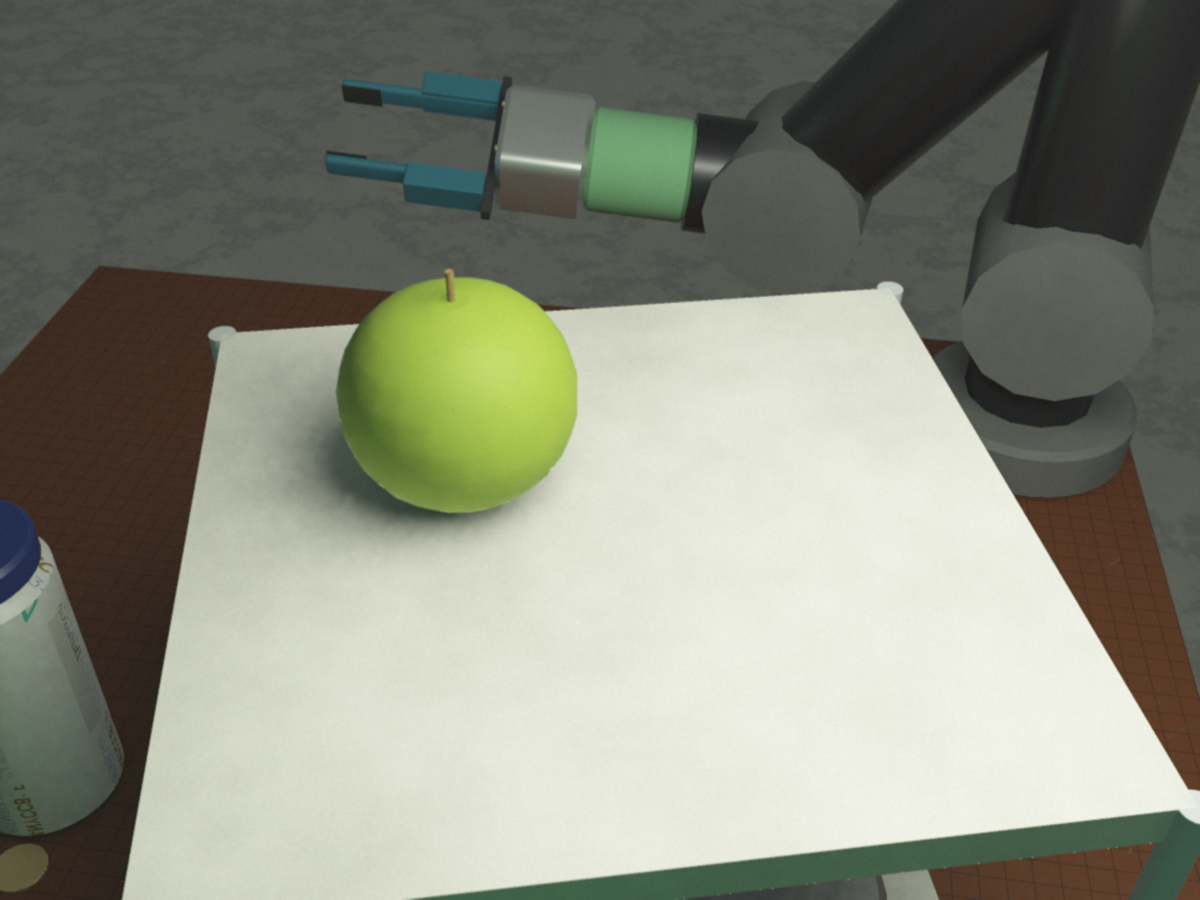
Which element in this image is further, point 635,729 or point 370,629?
point 370,629

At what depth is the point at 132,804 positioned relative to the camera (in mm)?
581

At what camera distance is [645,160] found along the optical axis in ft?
2.584

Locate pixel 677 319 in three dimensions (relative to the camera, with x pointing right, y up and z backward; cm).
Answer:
(3.1, 5.2, -50.8)

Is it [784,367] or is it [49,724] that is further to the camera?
[49,724]

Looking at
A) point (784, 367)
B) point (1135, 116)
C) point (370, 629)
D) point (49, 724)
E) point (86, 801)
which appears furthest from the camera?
point (1135, 116)

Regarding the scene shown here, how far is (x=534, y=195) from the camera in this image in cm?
80.8

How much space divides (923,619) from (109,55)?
11.107ft

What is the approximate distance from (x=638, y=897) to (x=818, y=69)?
3163 millimetres

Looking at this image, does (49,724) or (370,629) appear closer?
(370,629)

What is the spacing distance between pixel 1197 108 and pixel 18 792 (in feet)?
10.472

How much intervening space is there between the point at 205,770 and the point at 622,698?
0.114 metres

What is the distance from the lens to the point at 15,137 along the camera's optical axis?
2901mm

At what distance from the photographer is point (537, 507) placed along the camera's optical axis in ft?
1.374

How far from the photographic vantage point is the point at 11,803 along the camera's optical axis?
546mm

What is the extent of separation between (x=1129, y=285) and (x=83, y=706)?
549mm

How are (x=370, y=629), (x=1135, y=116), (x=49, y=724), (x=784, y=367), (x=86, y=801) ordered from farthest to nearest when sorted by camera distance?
1. (x=1135, y=116)
2. (x=86, y=801)
3. (x=49, y=724)
4. (x=784, y=367)
5. (x=370, y=629)

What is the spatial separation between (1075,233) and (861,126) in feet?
0.447

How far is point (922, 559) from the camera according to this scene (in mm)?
400

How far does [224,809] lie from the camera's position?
32.6cm

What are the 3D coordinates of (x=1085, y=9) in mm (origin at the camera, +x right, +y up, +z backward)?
(235, 214, -613)

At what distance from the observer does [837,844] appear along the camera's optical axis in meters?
0.319

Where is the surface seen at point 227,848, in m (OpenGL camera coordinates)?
(-0.093, -0.100, -0.317)
